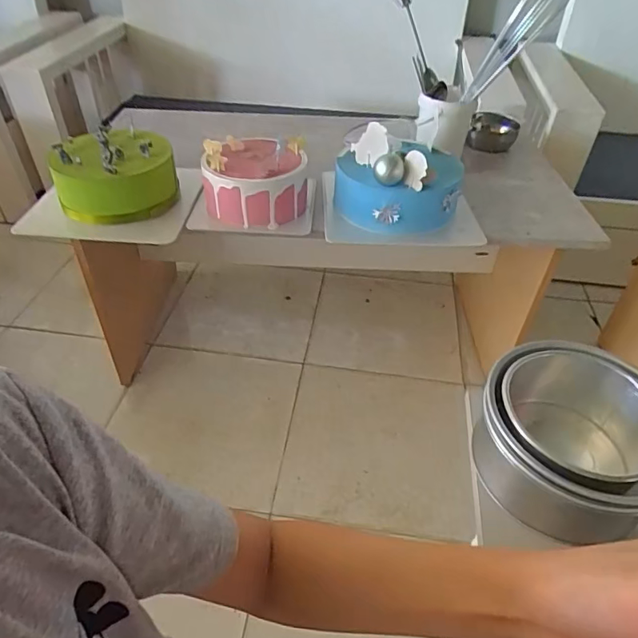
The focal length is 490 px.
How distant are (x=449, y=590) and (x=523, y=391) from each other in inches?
14.04

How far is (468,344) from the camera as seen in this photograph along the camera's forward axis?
1287 mm

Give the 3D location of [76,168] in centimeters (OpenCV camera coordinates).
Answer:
(-37.8, -23.5, 76.2)

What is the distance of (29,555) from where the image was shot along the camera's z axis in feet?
0.672

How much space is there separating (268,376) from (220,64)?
3.929 feet

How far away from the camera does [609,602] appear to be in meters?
0.183

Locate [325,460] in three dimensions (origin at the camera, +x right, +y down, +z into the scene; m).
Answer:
(0.015, 0.318, 1.094)

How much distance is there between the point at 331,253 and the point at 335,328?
375 mm

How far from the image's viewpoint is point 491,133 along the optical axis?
3.556 ft

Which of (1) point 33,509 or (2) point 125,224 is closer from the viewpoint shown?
(1) point 33,509

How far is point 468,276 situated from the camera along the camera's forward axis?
1.242m

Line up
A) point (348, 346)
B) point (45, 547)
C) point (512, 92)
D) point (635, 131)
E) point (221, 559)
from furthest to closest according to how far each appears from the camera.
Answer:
point (635, 131) → point (348, 346) → point (512, 92) → point (221, 559) → point (45, 547)

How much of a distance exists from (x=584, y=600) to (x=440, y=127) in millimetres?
926

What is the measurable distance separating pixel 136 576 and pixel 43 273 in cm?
150.7

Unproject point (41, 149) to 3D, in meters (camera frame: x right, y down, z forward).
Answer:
(-0.802, -0.490, 1.414)

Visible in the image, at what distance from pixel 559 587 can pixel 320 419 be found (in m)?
0.946

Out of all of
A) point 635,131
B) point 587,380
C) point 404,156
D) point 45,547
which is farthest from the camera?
point 635,131

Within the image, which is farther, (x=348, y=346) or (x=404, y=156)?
(x=348, y=346)

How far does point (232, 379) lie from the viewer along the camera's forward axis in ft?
4.034

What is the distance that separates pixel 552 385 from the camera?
545 millimetres

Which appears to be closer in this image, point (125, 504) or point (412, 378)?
point (125, 504)

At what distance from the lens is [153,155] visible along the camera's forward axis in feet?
2.652

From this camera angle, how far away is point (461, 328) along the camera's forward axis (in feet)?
4.299
